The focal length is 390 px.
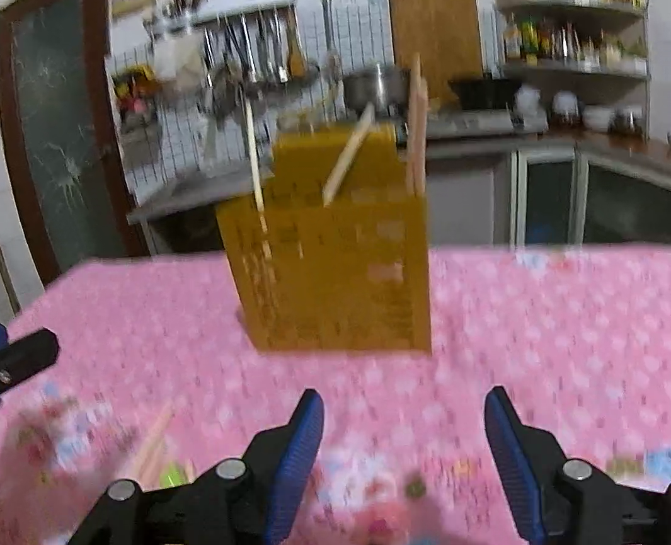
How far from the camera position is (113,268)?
58.6cm

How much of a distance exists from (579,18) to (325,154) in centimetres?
184.2

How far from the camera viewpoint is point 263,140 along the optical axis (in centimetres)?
145.4

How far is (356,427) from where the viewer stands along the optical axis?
0.240 metres

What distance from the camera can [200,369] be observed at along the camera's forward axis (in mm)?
320

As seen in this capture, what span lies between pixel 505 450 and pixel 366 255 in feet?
0.639

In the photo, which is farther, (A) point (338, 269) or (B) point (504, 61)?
(B) point (504, 61)

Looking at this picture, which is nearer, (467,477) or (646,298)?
(467,477)

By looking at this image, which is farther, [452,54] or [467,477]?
[452,54]

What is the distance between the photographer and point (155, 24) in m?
1.176

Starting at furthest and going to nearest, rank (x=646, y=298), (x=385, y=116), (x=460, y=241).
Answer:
1. (x=460, y=241)
2. (x=385, y=116)
3. (x=646, y=298)

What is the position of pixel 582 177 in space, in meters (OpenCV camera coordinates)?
(0.895, -0.371, 1.196)

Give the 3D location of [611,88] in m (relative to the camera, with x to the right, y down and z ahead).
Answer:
(1.294, -0.943, 1.388)

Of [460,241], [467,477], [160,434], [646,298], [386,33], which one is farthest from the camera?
[386,33]

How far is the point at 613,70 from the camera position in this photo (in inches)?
46.99

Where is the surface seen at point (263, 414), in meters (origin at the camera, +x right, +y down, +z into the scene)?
(-0.055, 0.100, 0.264)

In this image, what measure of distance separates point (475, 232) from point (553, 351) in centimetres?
113.8

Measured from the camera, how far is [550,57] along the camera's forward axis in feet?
4.446

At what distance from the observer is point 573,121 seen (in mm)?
1542

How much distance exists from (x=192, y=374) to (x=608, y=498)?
0.321 metres

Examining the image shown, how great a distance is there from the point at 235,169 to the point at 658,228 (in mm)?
1436

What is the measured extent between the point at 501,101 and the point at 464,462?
1416 mm

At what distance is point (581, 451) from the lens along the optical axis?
0.180 m
